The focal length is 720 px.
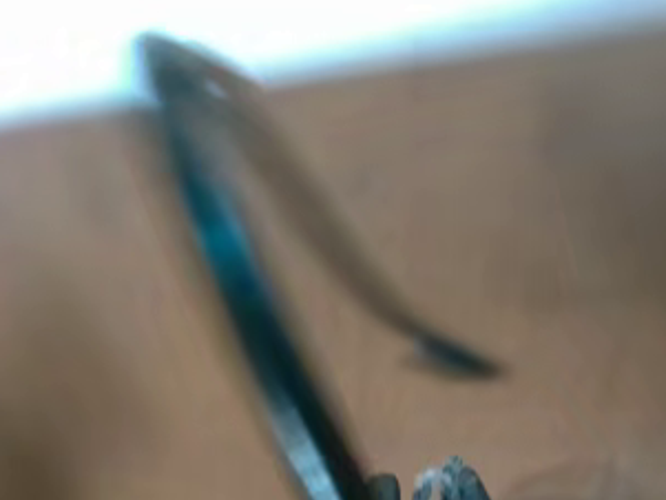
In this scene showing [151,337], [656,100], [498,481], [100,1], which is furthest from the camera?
[100,1]

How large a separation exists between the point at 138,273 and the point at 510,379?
0.248 meters

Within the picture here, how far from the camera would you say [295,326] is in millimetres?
423

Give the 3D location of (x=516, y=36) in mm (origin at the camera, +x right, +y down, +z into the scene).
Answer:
(119, -137, 458)

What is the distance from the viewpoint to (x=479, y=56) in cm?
46.1

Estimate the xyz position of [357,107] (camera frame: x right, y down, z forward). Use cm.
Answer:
(1.7, -9.3, 47.5)

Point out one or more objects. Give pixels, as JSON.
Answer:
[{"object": "black cable strand", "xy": [259, 377]}]

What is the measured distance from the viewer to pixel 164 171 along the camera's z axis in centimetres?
50.6

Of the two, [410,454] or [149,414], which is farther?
[149,414]

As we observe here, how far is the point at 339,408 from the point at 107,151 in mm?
263

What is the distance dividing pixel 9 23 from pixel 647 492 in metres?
0.523

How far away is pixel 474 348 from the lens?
1.253ft

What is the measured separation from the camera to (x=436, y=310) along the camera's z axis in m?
0.398

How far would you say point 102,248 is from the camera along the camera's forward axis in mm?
494

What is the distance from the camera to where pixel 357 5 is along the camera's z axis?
1.645 ft

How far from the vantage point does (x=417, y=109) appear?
1.509 feet

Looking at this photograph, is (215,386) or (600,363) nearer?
(600,363)

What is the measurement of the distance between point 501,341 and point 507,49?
195mm
